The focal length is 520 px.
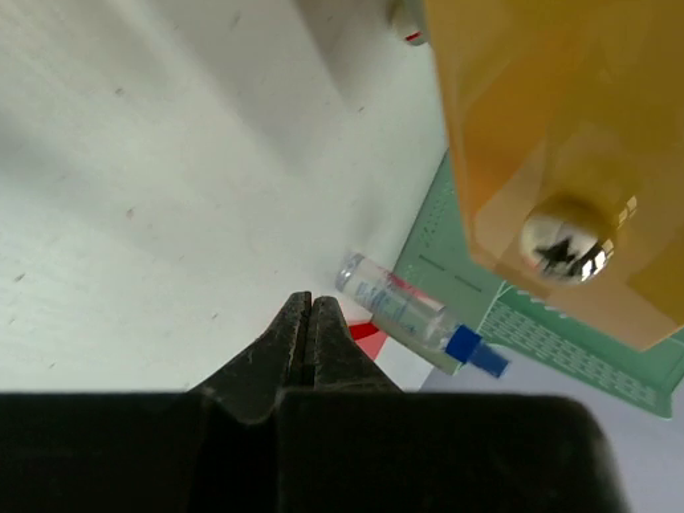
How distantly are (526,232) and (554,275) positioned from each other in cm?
1.3

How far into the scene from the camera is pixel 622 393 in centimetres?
54.7

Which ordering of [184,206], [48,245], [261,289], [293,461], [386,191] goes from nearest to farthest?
[293,461] → [48,245] → [184,206] → [261,289] → [386,191]

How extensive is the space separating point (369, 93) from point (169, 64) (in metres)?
0.137

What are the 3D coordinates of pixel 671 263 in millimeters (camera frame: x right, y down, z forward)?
(92, 2, 145)

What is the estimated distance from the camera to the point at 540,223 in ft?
0.445

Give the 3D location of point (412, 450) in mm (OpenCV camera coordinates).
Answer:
(4, 12, 32)

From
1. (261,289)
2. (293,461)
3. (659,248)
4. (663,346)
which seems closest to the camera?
(293,461)

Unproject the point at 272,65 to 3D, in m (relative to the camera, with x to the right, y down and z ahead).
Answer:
(-0.029, -0.079, 0.214)

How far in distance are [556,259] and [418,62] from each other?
217 millimetres

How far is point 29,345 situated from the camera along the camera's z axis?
18.5 cm

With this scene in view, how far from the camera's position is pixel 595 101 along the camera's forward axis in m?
0.107

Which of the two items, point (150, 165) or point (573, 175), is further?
point (150, 165)

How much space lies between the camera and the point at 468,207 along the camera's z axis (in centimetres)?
18.8

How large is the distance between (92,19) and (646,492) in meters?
0.967

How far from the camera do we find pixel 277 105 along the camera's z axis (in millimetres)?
230

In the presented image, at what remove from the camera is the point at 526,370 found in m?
0.911

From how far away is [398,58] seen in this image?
29.4 centimetres

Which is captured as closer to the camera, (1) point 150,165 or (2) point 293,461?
(2) point 293,461

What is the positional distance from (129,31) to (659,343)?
2.045 feet

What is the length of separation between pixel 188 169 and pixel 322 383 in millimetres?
146

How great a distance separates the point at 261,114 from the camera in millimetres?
225

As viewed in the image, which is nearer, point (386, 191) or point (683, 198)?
point (683, 198)
